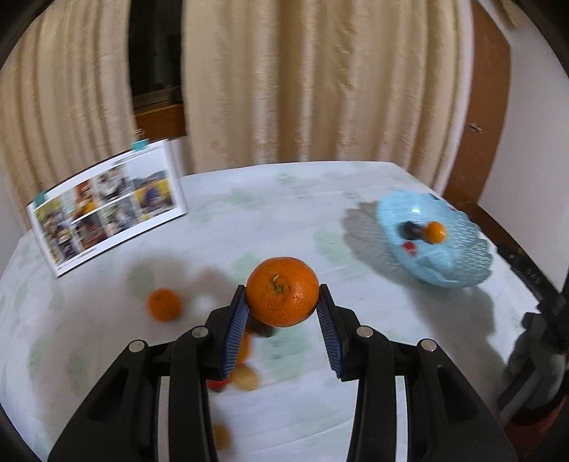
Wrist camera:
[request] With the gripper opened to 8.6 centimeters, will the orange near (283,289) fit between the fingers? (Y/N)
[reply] Y
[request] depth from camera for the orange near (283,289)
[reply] About 10 centimeters
